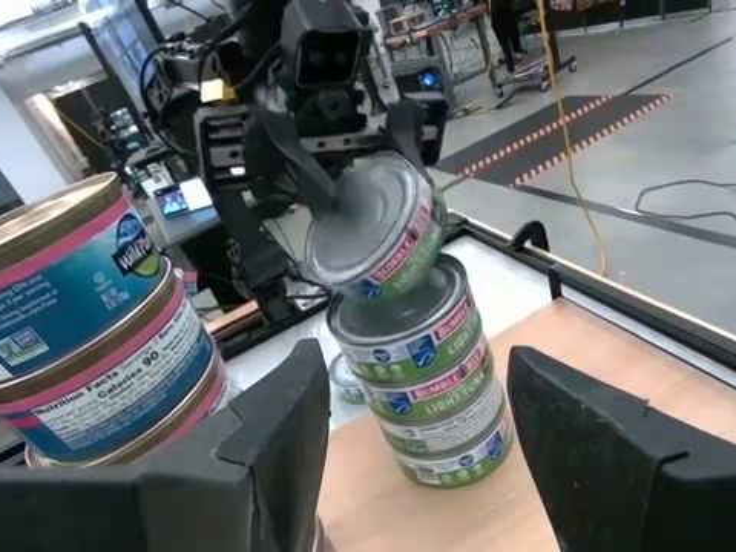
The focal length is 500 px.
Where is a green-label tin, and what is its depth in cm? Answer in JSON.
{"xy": [420, 404], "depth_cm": 27.5}
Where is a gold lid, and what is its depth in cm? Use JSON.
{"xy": [2, 243], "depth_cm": 14.8}
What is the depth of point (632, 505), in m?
0.06
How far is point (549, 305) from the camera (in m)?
0.43
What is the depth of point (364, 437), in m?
0.38
